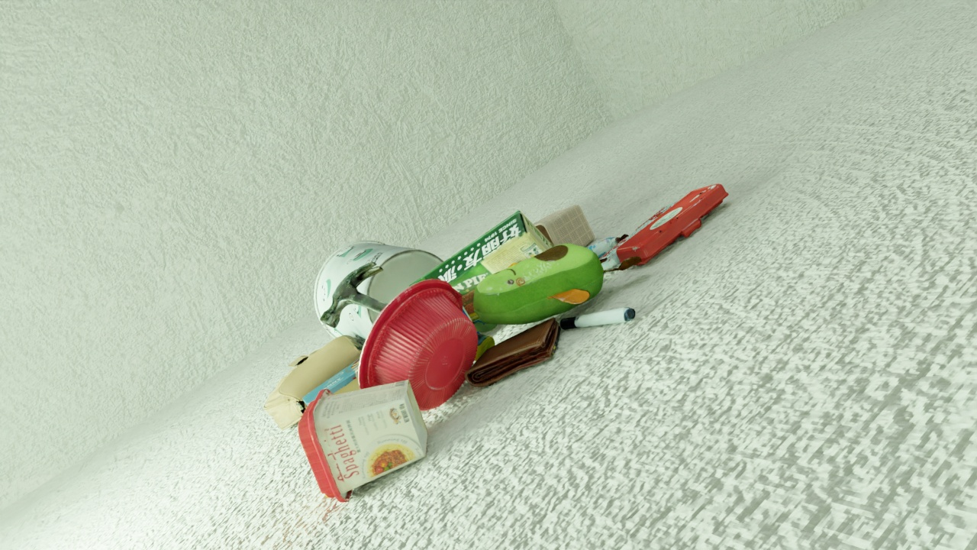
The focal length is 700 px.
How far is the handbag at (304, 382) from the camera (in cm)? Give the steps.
Endpoints: (352, 337), (273, 419)
Physical size: about 21.0 cm
Apparent size = sqrt((352 - 273)^2 + (419 - 337)^2) = 114 px
Distance from the camera = focal length * physical size / apparent size = 700 * 21.0 / 114 = 128.9 cm
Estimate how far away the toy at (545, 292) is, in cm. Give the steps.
Endpoints: (472, 316), (601, 261)
Physical size: about 19.9 cm
Apparent size = sqrt((601 - 472)^2 + (316 - 261)^2) = 140 px
Distance from the camera = focal length * physical size / apparent size = 700 * 19.9 / 140 = 99.5 cm
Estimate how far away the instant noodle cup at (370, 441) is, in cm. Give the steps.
Endpoints: (306, 456), (420, 411)
Physical size: about 14.4 cm
Apparent size = sqrt((420 - 306)^2 + (456 - 411)^2) = 123 px
Distance from the camera = focal length * physical size / apparent size = 700 * 14.4 / 123 = 82.0 cm
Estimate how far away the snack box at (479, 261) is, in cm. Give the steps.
Endpoints: (537, 228), (467, 313)
Physical size: about 18.1 cm
Apparent size = sqrt((537 - 467)^2 + (313 - 228)^2) = 110 px
Distance from the camera = focal length * physical size / apparent size = 700 * 18.1 / 110 = 115.2 cm
